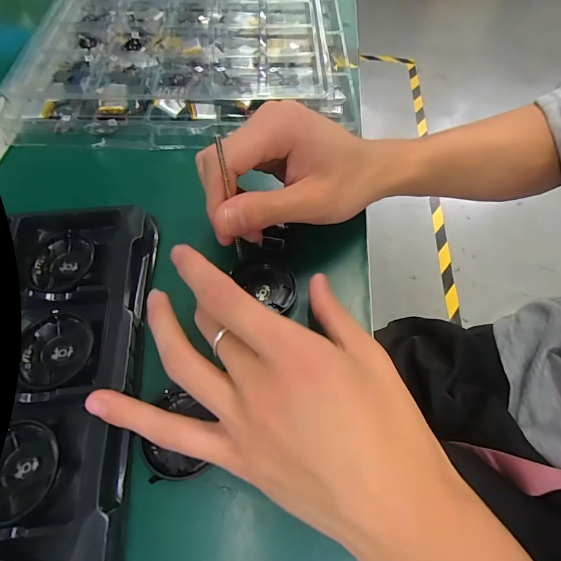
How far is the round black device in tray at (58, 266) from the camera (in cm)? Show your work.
Edges: (32, 262), (93, 262)
Actual size ~ 4.1 cm
Apparent size = 93 - 32 = 61 px
Focal length ~ 340 px
Distance = focal length * actual size / apparent size = 340 * 4.1 / 61 = 22.9 cm
